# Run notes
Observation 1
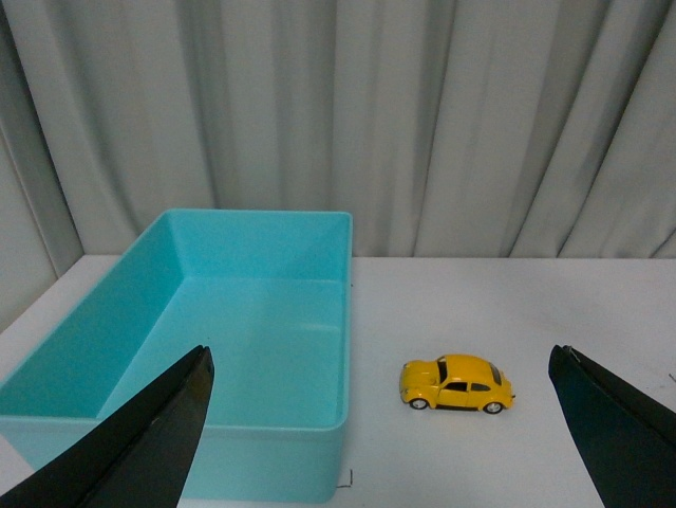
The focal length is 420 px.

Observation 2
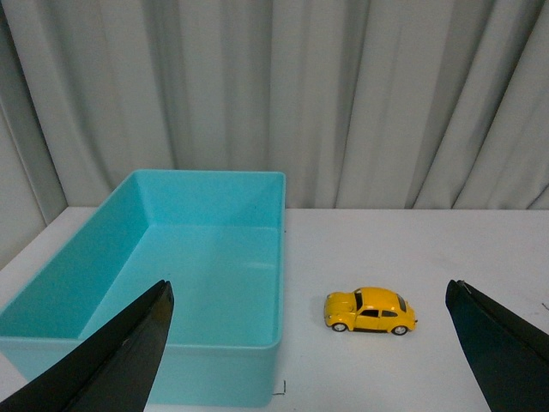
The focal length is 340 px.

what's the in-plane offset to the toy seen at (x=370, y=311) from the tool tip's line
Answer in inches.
3.9in right, 8.7in down
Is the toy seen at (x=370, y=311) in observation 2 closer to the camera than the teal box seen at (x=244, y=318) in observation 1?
Yes
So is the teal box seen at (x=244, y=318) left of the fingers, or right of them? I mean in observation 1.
Left
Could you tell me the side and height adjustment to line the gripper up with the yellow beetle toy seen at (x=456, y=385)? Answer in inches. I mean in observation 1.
3.9in right, 8.7in down
